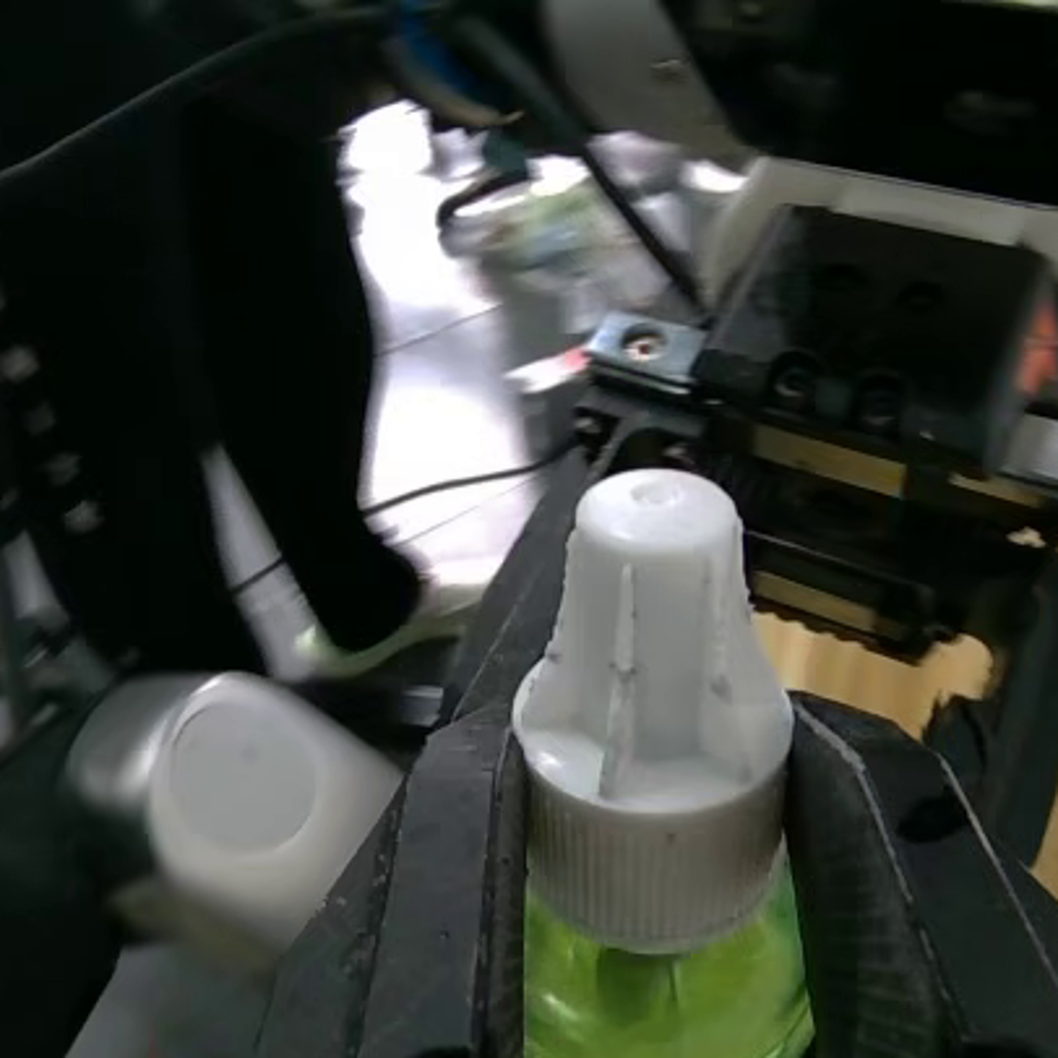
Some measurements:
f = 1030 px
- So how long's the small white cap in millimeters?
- about 43 millimeters
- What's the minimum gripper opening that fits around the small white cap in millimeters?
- about 24 millimeters
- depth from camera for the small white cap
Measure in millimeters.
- about 84 millimeters
